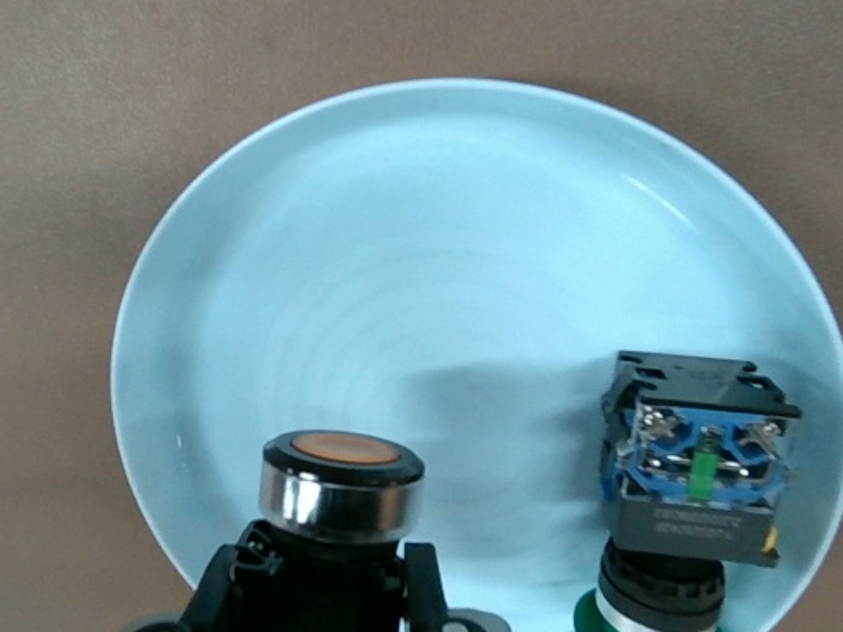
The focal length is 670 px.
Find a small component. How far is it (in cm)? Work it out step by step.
Location: (693, 468)
Endpoints: (687, 555), (707, 359)
Size in pixels = √((707 − 687)² + (555 − 359)²) = 197 px
Physical size ≈ 4.5 cm
Depth = focal length × physical size / size in pixels = 670 × 4.5 / 197 = 15.3 cm
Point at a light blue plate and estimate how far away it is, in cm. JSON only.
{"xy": [422, 264], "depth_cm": 16.7}
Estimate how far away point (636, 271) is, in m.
0.155
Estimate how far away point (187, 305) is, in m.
0.180
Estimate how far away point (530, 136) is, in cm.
14.6
